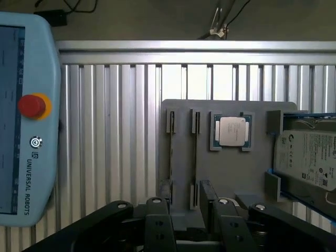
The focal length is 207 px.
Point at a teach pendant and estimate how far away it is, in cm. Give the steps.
Pixel: (26, 120)
Edge pixels: (30, 14), (30, 226)
Size in the image = 226 - 14 = 212 px
Real size ≈ 29.1 cm
Distance from the camera = focal length · real size / size in the image = 207 · 29.1 / 212 = 28.4 cm
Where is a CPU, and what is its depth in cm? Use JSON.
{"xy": [230, 131], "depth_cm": 30.0}
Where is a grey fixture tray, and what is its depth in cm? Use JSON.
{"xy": [230, 174], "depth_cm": 31.5}
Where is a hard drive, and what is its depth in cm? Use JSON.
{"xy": [309, 158], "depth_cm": 23.4}
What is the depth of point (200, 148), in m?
0.314
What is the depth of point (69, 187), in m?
0.324
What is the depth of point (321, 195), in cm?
21.7
